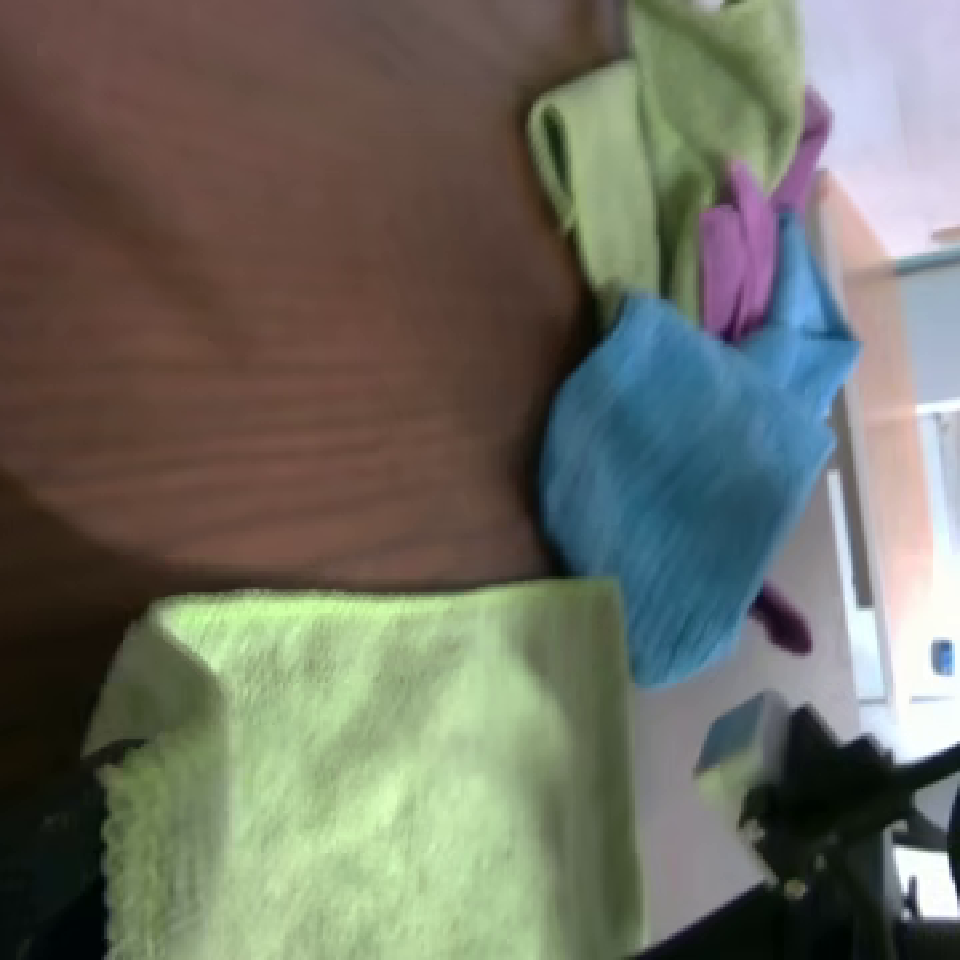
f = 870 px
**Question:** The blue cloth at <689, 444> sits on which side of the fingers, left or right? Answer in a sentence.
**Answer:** The answer is right.

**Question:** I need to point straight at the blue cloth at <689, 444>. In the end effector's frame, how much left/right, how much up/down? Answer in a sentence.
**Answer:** It's 5.8 centimetres to the right and 7.9 centimetres down.

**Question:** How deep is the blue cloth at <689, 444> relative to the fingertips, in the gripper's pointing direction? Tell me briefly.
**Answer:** 27.5 centimetres along the approach axis.

